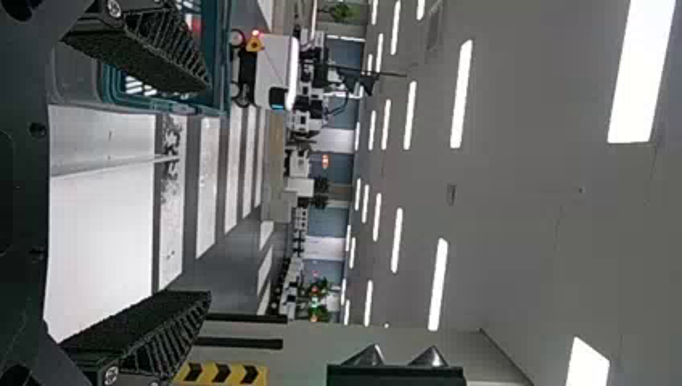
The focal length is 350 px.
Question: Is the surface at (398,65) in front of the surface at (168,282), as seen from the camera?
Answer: No

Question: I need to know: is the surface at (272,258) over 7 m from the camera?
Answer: Yes

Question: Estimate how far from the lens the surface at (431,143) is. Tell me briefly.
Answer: I'd say 5.19 m.

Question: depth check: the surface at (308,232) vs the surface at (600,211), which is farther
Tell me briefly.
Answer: It would be the surface at (308,232).

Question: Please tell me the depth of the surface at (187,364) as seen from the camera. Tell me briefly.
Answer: It's 2.36 m away.

